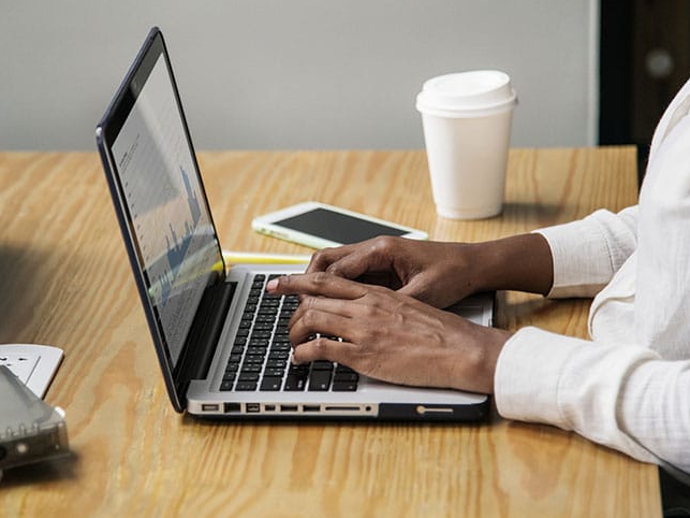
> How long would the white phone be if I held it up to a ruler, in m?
0.14
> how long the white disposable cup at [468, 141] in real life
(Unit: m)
0.11
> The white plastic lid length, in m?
0.08
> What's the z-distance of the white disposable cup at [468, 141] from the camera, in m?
1.35
